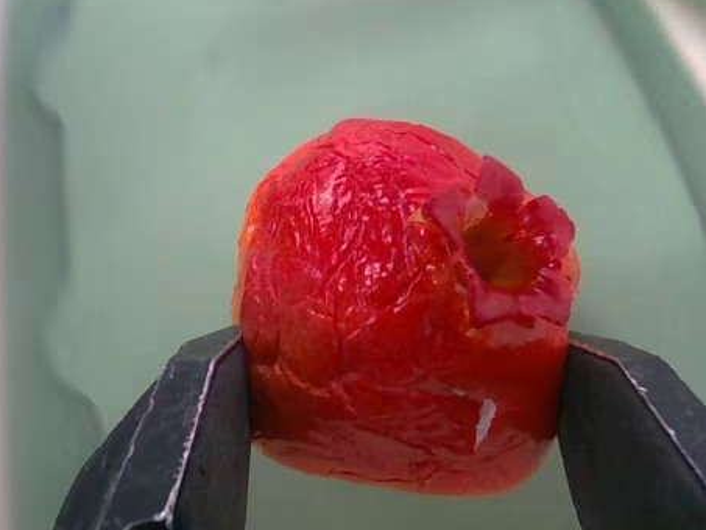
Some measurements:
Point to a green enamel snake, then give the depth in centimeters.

I can't see the green enamel snake here.

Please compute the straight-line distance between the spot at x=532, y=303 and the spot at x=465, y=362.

Approximately 1.2 cm.

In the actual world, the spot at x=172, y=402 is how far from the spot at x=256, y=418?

Approximately 2.3 cm.

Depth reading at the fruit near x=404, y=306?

Approximately 7.7 cm.

